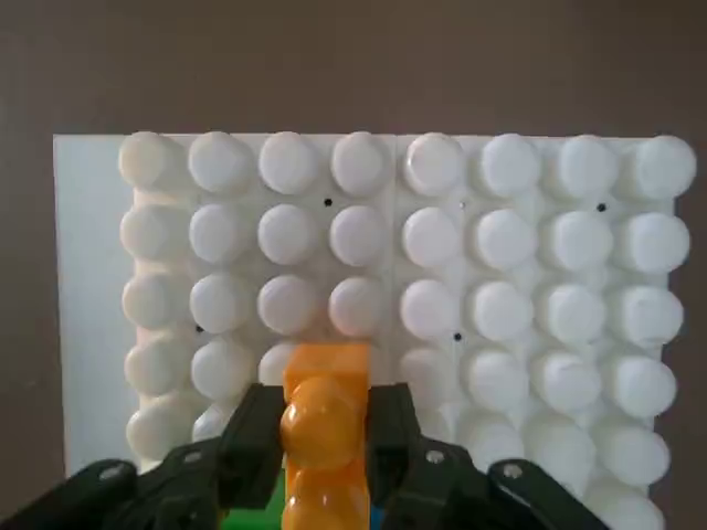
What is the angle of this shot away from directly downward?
5 deg
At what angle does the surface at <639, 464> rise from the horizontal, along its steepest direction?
5 deg
